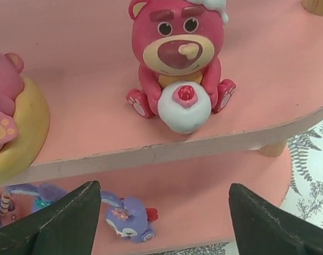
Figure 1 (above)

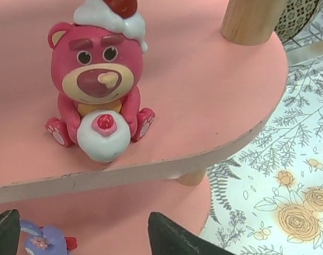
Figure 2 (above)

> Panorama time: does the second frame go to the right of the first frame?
yes
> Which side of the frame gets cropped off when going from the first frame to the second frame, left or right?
left
